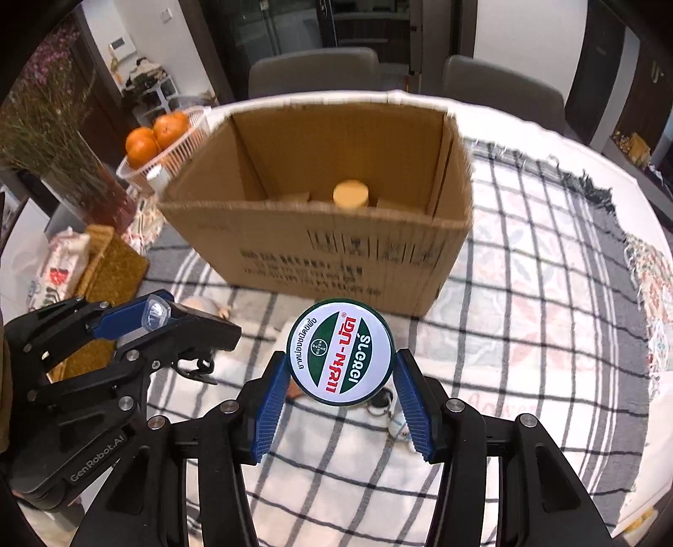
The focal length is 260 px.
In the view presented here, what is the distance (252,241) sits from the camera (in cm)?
18.0

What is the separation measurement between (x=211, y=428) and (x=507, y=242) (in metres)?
0.352

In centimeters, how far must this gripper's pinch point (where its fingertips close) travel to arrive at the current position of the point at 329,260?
7.8

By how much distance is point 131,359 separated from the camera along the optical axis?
8.4 cm

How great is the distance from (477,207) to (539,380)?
237 millimetres

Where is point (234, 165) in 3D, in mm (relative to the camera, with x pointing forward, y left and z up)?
(254, 121, 142)

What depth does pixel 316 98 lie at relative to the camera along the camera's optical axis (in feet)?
1.663

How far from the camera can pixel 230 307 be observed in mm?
273

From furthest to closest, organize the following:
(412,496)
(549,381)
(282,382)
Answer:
(549,381), (412,496), (282,382)

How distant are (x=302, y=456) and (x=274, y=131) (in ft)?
1.105

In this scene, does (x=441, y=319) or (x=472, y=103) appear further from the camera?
(x=472, y=103)

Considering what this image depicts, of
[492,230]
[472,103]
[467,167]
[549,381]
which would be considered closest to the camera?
[467,167]

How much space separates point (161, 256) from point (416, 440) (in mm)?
425

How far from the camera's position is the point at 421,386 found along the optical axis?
0.283 ft

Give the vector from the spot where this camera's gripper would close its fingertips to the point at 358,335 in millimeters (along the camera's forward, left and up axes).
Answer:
(-21, -6, 17)

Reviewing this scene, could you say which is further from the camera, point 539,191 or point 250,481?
point 539,191

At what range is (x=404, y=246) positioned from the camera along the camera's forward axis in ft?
0.469

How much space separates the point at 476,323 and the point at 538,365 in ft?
0.306

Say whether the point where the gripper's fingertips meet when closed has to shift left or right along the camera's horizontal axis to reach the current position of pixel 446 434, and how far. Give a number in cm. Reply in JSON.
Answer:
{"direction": "right", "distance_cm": 3.1}

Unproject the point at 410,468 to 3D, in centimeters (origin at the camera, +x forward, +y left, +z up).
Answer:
(19.5, -6.6, -16.8)

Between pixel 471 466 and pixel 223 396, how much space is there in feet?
0.858

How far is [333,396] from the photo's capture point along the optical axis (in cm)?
10.4

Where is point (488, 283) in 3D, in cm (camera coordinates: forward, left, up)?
(26.3, -16.9, 0.7)

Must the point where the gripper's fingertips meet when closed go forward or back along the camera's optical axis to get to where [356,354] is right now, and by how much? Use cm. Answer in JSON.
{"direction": "back", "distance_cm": 2.2}

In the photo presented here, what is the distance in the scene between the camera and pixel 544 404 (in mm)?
195

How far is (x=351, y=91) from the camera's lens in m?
0.511

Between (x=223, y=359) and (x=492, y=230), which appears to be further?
(x=492, y=230)
